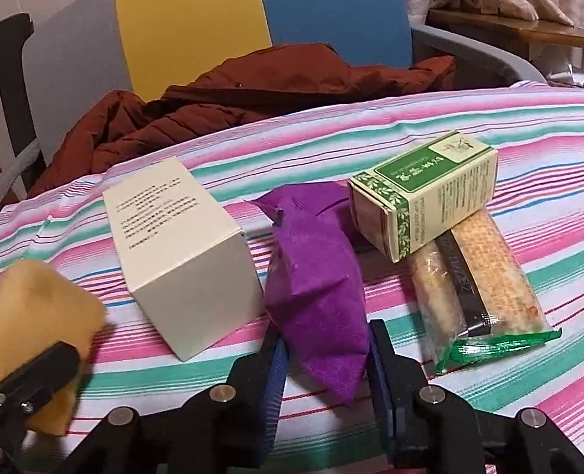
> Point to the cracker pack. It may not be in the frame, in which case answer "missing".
[479, 294]
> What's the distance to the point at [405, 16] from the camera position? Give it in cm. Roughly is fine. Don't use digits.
Seventy-four centimetres
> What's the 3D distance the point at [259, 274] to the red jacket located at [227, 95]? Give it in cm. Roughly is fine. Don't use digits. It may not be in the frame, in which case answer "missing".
Thirty-four centimetres
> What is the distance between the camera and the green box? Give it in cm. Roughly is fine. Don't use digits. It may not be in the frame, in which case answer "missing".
Thirteen centimetres
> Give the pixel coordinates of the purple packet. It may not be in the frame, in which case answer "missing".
[318, 288]
